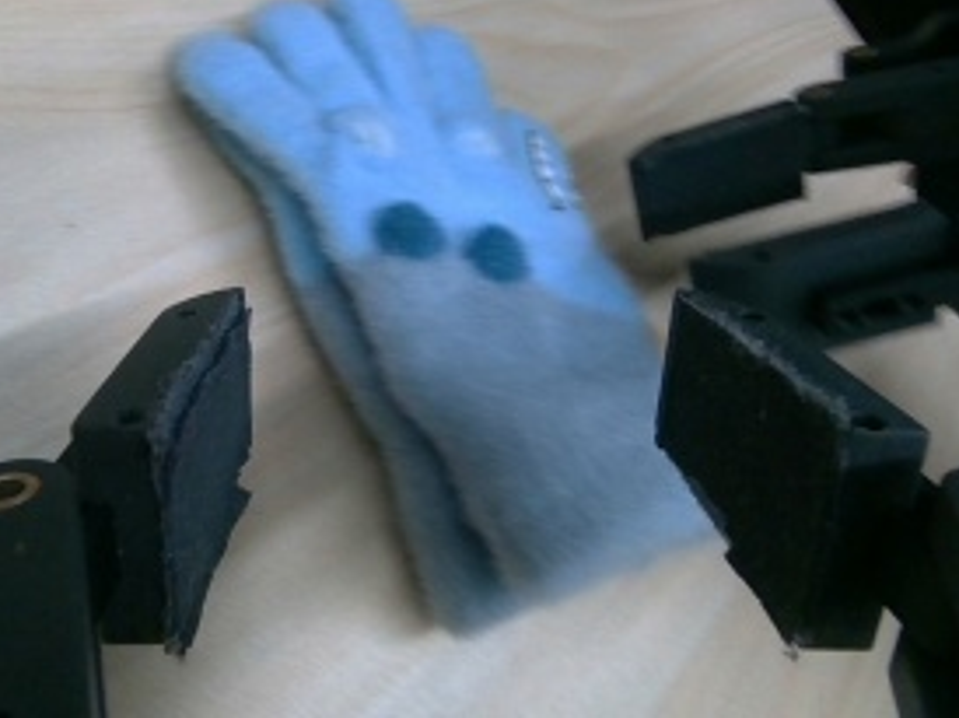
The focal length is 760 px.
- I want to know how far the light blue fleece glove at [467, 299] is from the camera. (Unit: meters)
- Along the camera's viewing axis, the light blue fleece glove at [467, 299] is 0.136m out.
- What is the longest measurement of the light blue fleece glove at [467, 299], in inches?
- Measured along its longest side, the light blue fleece glove at [467, 299] is about 4.9in.
